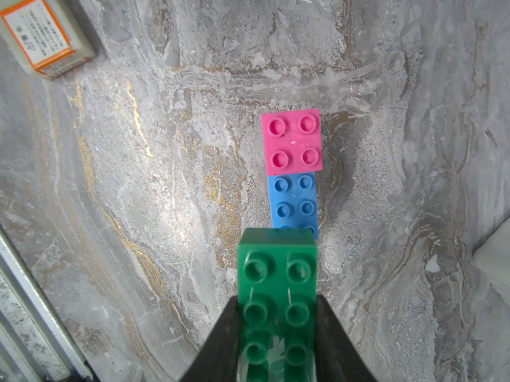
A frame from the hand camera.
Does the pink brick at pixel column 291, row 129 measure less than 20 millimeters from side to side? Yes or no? no
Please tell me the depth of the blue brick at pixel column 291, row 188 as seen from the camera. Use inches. 4.8 inches
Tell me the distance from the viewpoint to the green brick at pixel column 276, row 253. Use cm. 7.9 centimeters
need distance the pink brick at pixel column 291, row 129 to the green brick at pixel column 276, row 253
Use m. 0.064 meters
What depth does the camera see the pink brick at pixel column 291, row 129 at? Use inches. 4.5 inches
